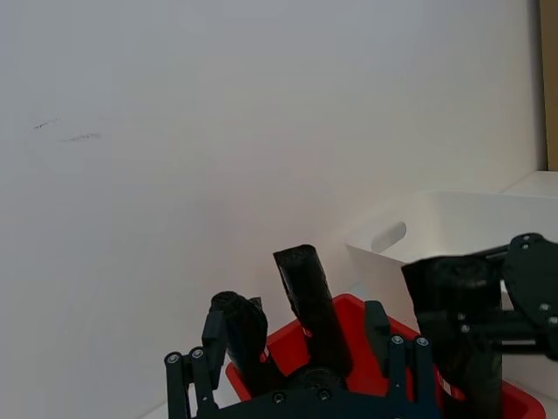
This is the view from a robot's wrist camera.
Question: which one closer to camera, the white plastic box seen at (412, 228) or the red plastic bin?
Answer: the red plastic bin

